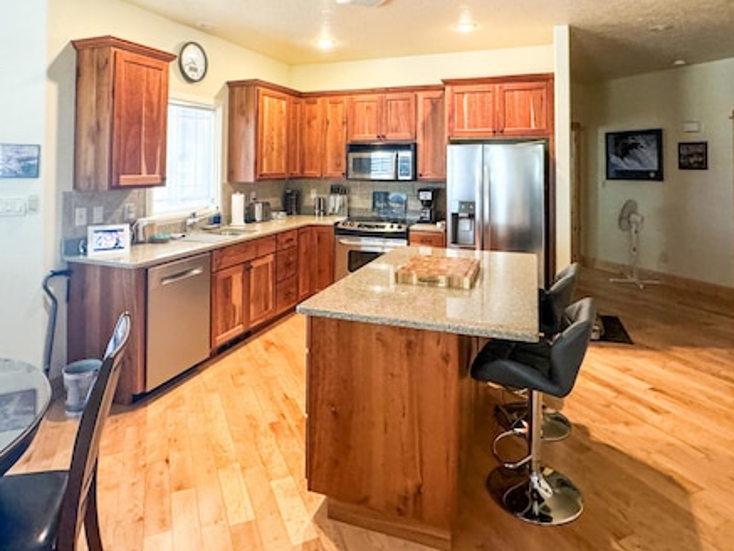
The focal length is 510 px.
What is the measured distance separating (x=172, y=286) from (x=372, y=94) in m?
3.23

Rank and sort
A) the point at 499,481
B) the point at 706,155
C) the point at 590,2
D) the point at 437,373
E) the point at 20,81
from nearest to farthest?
1. the point at 437,373
2. the point at 499,481
3. the point at 20,81
4. the point at 590,2
5. the point at 706,155

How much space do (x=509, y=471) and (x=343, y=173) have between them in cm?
389

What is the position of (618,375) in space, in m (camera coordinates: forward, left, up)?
(3.71, -1.83, -0.72)

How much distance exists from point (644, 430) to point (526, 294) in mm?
1336

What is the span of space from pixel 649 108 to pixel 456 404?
629cm

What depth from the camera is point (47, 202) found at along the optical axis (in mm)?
3267

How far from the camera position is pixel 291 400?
11.0 feet

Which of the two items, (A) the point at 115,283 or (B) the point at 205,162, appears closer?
(A) the point at 115,283

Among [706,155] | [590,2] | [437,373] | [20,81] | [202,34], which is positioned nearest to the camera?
[437,373]

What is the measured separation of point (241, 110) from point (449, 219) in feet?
7.53

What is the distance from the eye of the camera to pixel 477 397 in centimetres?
305

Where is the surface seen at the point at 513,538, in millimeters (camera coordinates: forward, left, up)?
(2079, -585, -1047)

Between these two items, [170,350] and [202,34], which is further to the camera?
[202,34]

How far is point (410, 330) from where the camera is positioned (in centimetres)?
198

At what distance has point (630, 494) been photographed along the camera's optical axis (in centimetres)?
235

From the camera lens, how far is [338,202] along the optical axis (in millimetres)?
5996

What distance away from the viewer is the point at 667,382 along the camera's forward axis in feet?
11.8

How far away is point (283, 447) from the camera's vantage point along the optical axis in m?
2.78

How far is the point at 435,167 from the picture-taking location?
17.4 feet

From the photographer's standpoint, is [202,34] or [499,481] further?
[202,34]

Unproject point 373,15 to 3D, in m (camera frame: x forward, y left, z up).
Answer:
(4.08, -0.06, 2.14)

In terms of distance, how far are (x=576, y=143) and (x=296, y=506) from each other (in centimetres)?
670
